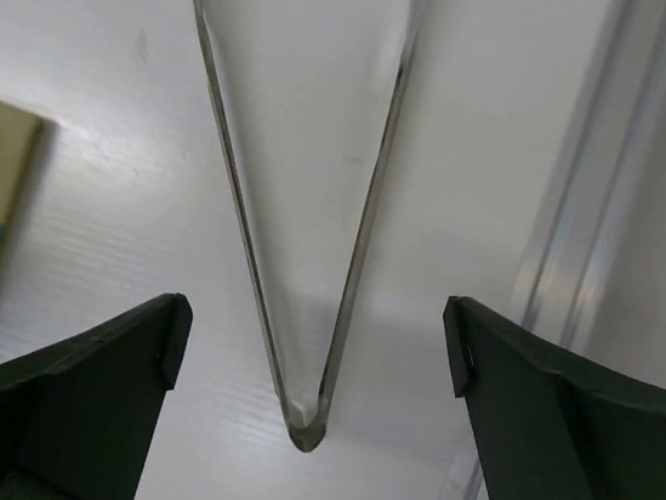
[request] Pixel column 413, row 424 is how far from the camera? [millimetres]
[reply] 276 mm.
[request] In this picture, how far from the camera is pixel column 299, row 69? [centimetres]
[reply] 24.9 cm.
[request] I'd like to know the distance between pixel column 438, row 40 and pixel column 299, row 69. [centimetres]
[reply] 7.9 cm.
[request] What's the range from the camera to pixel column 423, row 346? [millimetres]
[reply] 272 mm.
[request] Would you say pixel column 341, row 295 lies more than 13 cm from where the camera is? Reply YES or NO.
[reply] YES.
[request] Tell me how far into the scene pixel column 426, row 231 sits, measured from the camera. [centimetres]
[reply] 26.7 cm.
